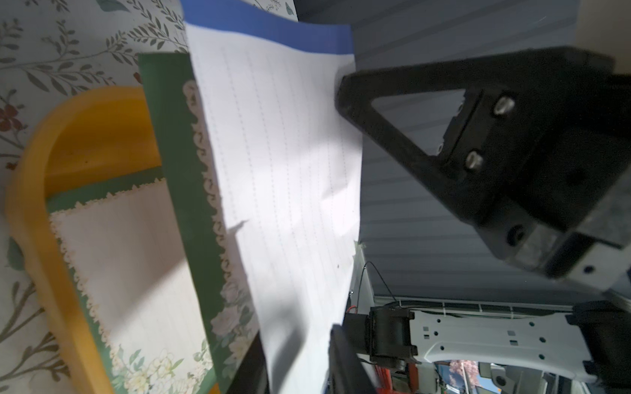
am i right that pixel 212,385 is further from camera than pixel 561,189
Write 1 for yes and 0 for no.
1
Pixel 261,23 is how far from the camera?
7.7 cm.
whats closer to the camera pixel 241,379 or pixel 65,241
Pixel 241,379.
Kindly provide the distance between pixel 424,38 and pixel 212,385.
61.0 cm.
